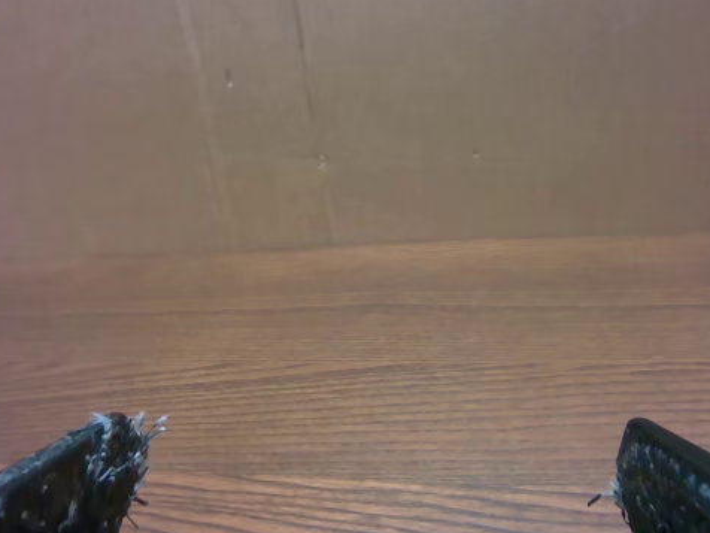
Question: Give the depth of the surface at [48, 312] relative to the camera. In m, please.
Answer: 0.60 m

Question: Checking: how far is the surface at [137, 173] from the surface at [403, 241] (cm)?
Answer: 37 cm

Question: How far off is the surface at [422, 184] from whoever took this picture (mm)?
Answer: 604 mm

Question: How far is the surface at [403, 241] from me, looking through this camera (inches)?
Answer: 25 in

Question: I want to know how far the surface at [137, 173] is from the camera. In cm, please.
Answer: 68 cm

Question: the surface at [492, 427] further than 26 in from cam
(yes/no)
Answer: no

